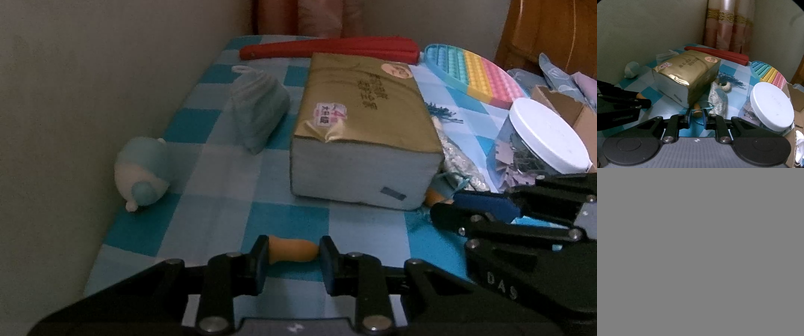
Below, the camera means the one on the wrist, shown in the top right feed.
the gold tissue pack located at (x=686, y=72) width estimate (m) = 0.105
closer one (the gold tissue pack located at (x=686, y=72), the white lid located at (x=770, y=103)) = white lid
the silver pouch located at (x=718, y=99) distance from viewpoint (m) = 0.166
